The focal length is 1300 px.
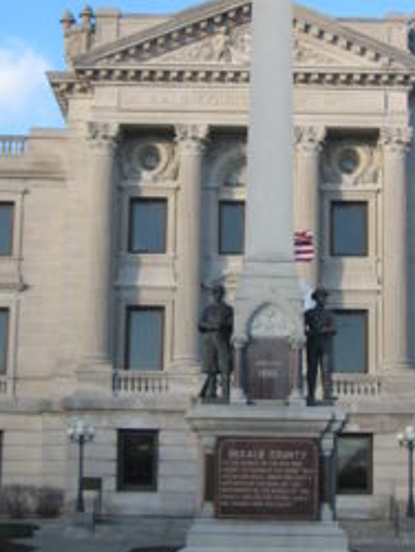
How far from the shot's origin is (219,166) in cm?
5065

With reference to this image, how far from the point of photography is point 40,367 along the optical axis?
166 ft

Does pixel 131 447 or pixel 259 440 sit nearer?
pixel 259 440

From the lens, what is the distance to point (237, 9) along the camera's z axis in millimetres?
48724

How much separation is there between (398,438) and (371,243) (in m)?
8.27

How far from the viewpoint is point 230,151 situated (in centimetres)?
5064

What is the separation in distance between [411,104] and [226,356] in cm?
3276

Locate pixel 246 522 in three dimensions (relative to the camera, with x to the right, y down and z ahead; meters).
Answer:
(0.58, 3.66, 19.62)

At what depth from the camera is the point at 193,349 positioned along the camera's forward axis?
48487 mm

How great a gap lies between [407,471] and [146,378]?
32.8ft

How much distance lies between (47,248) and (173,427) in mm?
9219

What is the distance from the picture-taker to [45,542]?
3794 cm

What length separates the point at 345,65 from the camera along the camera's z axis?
49.1 metres

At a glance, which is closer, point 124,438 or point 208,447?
point 208,447

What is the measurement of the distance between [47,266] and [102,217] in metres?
3.76

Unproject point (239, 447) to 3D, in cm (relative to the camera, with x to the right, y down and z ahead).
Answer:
(48, 256, 1972)

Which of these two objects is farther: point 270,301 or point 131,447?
point 131,447

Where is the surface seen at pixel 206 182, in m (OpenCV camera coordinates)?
(-0.04, -3.65, 50.47)

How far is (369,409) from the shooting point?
4710 cm

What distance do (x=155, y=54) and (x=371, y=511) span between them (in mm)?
18705

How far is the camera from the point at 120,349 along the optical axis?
49708 millimetres
